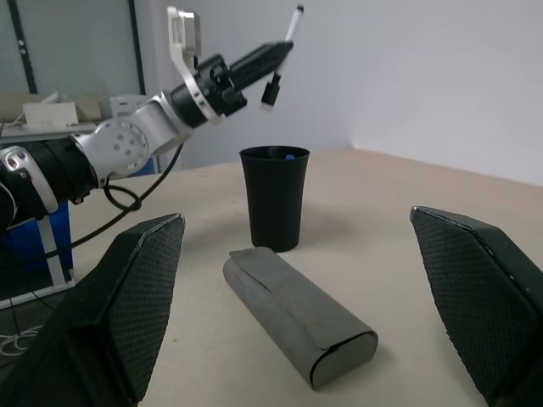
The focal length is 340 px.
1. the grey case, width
5.1 cm.
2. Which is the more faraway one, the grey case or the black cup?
The black cup.
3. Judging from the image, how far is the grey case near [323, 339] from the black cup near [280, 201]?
18.5 cm.
